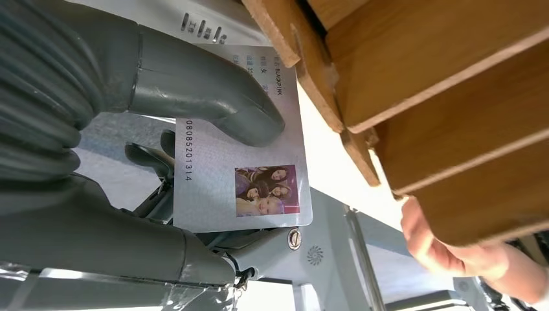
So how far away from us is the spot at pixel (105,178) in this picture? 162.4 cm
